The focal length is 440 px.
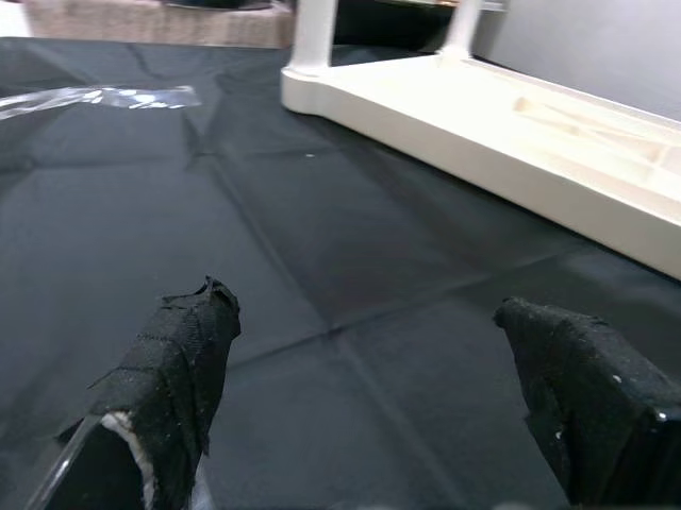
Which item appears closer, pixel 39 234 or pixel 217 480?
pixel 217 480

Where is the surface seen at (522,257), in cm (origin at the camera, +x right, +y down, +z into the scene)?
(11.7, 0.3, 28.2)

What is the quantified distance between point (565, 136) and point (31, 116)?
48.5 cm

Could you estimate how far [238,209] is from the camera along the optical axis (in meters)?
0.276

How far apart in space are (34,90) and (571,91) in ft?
1.961

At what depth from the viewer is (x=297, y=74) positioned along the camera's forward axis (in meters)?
0.436

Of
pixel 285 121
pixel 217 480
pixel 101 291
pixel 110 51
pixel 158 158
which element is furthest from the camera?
pixel 110 51

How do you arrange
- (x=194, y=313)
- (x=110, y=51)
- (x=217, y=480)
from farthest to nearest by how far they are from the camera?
(x=110, y=51) → (x=217, y=480) → (x=194, y=313)

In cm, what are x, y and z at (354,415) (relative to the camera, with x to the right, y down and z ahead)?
(0.4, 6.5, 17.0)

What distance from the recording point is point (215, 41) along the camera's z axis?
36.20 inches

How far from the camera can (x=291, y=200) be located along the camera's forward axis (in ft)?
0.967

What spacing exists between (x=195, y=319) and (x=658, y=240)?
0.335 metres

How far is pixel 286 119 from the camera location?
0.419 m

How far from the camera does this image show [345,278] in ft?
0.777

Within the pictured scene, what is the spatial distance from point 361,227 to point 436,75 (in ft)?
1.236

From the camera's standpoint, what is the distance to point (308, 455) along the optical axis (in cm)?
15.4

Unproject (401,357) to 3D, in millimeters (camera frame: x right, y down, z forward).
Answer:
(26, 48, 198)

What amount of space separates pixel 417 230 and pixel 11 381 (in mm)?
226

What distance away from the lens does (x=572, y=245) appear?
1.004 feet

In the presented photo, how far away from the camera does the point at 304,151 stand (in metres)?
0.364

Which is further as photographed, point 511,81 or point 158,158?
point 511,81

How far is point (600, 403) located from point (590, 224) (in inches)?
11.84
